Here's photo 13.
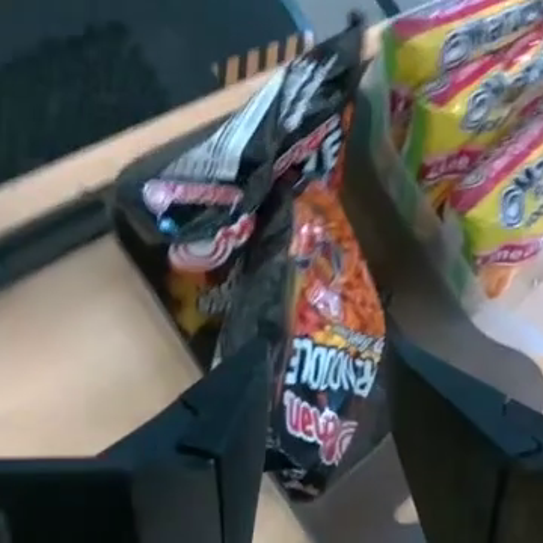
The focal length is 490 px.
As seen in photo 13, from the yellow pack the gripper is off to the left.
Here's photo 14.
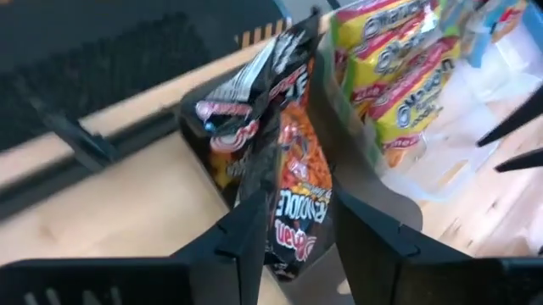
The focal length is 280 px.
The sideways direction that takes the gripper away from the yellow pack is left.
